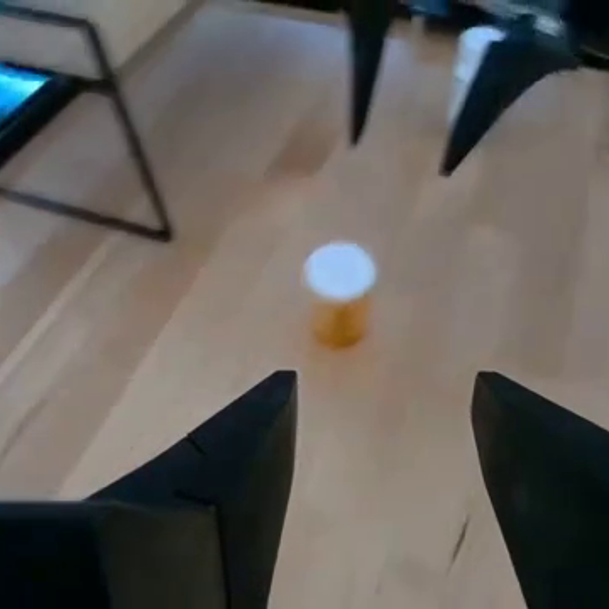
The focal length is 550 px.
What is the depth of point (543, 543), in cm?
7.6
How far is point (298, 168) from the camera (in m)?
0.505
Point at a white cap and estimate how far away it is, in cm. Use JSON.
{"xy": [339, 268], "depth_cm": 35.2}
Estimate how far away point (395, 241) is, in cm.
45.2
